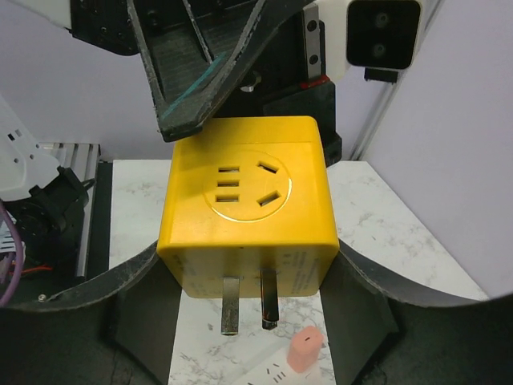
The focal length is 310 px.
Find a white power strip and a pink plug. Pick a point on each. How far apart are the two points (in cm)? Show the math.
White power strip: pixel (268, 370), depth ≈ 39.6 cm
Pink plug: pixel (304, 349), depth ≈ 38.2 cm
Offset across the image ≈ 5.6 cm
Depth offset = 39.6 - 38.2 = 1.4 cm
Straight-line distance = √(offset across the image² + depth offset²) = √(5.6² + 1.4²) = 5.8 cm
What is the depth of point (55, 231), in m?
0.41
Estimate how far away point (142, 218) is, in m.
0.58
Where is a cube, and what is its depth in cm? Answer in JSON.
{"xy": [248, 200], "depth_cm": 10.6}
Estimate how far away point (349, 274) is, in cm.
9.4
